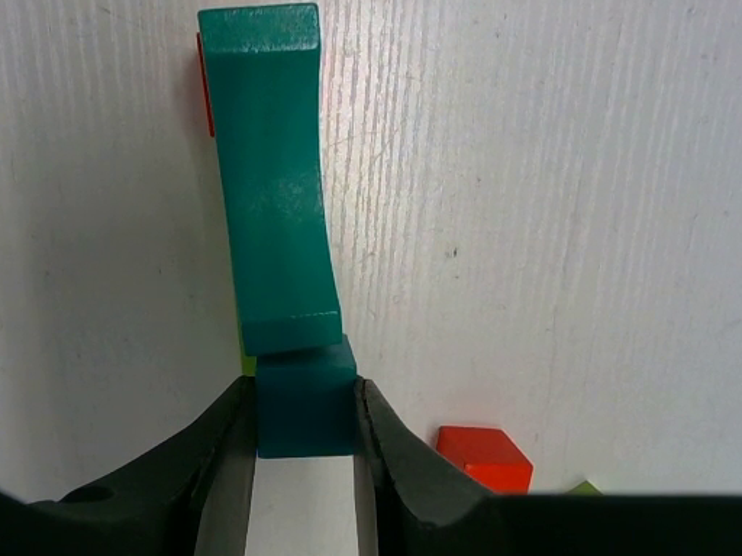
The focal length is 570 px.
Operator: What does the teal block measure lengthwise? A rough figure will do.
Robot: ~3 inches
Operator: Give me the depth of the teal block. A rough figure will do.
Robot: ~5 inches
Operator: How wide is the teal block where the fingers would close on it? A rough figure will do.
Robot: ~1 inch
